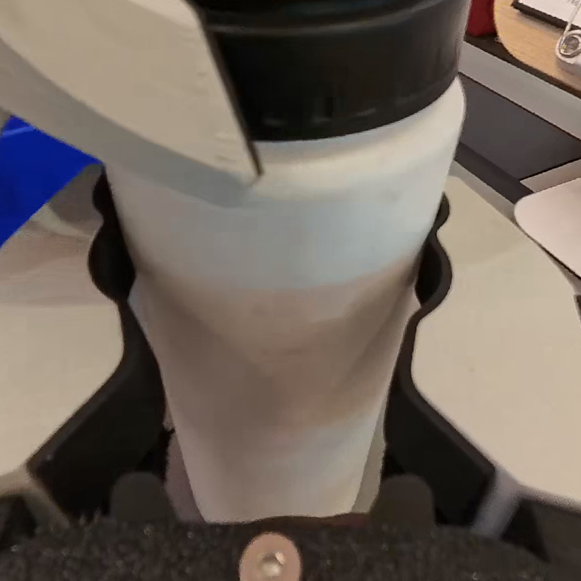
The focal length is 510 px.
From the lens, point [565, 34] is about 230 millimetres away.
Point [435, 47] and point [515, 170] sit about 359 millimetres from each other.
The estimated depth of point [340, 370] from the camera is 112 millimetres.
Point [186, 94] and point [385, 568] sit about 54 millimetres from each other.
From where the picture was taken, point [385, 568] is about 54 millimetres away.
